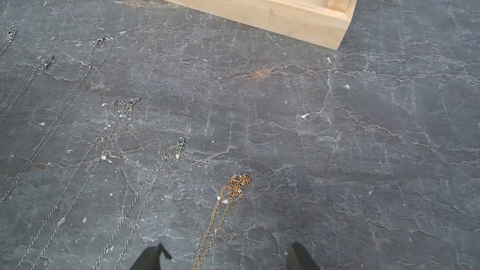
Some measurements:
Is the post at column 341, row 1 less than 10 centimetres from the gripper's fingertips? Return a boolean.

false

